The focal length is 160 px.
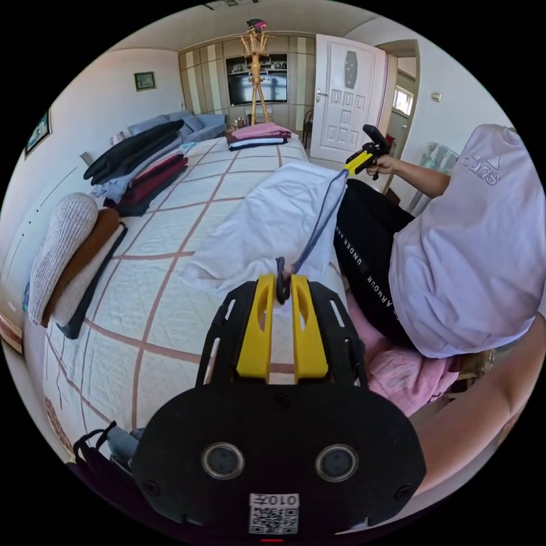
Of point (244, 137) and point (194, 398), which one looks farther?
point (244, 137)

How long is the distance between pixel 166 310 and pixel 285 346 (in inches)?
7.85

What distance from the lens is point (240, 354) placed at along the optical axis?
2.69 inches

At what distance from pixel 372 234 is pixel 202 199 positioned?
0.471 m

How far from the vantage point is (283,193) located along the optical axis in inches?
14.27

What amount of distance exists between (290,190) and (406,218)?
15.84 inches

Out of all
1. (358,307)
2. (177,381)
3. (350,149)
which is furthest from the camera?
(350,149)

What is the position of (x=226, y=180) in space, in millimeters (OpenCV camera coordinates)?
(-154, -317, 441)

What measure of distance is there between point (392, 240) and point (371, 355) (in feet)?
1.017

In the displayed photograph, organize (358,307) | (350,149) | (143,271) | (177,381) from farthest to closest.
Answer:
(350,149) → (358,307) → (143,271) → (177,381)

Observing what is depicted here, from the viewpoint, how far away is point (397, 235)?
1.066ft

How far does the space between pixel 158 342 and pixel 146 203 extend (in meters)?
0.466

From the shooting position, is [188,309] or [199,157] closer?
[188,309]

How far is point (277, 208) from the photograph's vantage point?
33.7cm

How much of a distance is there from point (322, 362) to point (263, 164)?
63.9cm

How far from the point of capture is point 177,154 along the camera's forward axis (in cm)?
44.4

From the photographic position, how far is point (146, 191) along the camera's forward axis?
38.2 cm

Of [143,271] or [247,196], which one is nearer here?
[143,271]

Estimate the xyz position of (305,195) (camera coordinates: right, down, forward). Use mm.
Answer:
(76, -212, 369)

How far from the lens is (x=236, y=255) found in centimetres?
27.5

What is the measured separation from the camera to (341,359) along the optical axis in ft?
0.211

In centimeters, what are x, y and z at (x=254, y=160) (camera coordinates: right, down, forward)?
(-8.2, -47.7, 53.5)

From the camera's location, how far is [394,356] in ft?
0.978
